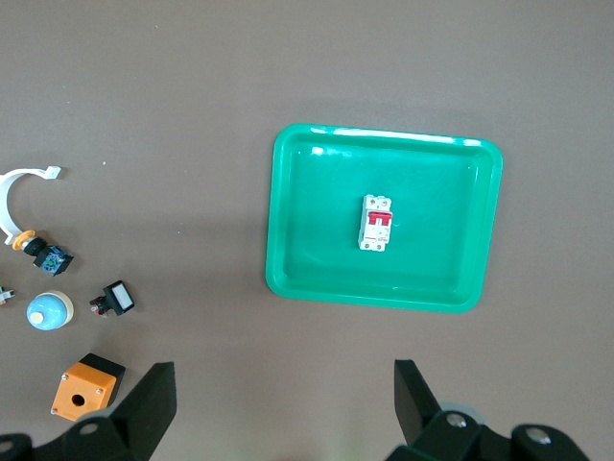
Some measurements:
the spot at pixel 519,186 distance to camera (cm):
56.0
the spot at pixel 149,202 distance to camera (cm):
58.8
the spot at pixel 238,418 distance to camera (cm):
64.5
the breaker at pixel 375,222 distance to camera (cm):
51.3
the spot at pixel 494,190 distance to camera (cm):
54.0
